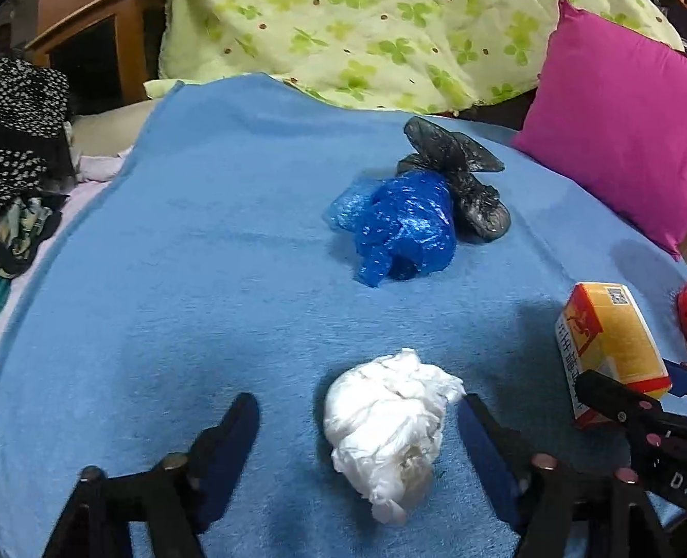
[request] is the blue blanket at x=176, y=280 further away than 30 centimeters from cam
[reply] no
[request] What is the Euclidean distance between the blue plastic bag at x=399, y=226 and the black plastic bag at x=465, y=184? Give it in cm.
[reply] I get 10.1 centimeters.
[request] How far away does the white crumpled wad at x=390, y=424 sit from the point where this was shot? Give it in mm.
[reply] It's 113 millimeters away.
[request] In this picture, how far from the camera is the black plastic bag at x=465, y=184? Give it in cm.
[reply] Approximately 24.5 centimeters.
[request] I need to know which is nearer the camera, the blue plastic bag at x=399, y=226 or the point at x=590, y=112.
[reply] The blue plastic bag at x=399, y=226.
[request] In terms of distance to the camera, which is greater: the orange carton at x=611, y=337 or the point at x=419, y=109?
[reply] The point at x=419, y=109, it's more distant.
